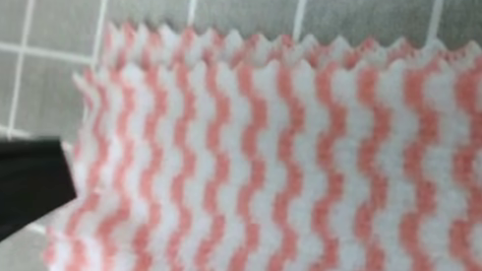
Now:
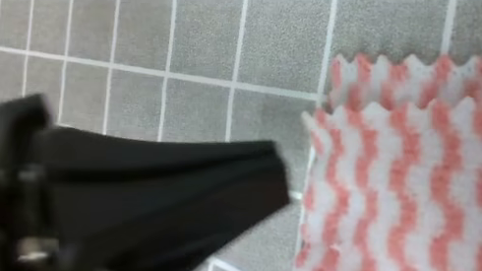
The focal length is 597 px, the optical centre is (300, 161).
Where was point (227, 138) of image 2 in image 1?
[15, 100]
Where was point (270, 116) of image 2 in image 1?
[52, 78]
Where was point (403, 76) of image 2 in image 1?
[158, 42]
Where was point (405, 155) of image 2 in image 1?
[156, 109]
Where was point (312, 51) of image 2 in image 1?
[89, 20]
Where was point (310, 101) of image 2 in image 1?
[86, 63]
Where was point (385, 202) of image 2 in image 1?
[139, 149]
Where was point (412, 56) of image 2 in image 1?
[165, 26]
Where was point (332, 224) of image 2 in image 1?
[96, 171]
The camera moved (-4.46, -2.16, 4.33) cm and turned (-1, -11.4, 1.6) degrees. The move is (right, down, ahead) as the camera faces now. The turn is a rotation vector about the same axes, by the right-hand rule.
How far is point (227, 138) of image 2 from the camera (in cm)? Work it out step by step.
Same point in image 1: (15, 100)
Lens distortion: small
With the camera's turn undone = (15, 100) rotated by (1, 11.4, -1.6) degrees = (148, 100)
Parallax in x = 148 - 227 = -79 px
Pixels from centre = 148 - 300 = -152 px
Depth = (focal length · move right - pixels from centre · move ahead) / parallax = (597 · (-4.46) - (-152) · 4.33) / (-79) = (-2662.62 - (-658.16)) / (-79) = -2004.46 / (-79) = 25.4 cm
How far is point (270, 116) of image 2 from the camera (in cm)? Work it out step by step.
Same point in image 1: (52, 78)
Lens distortion: small
With the camera's turn undone = (52, 78) rotated by (1, 11.4, -1.6) degrees = (180, 78)
Parallax in x = 180 - 270 = -90 px
Pixels from centre = 180 - 300 = -120 px
Depth = (focal length · move right - pixels from centre · move ahead) / parallax = (597 · (-4.46) - (-120) · 4.33) / (-90) = (-2662.62 - (-519.6)) / (-90) = -2143.02 / (-90) = 23.8 cm
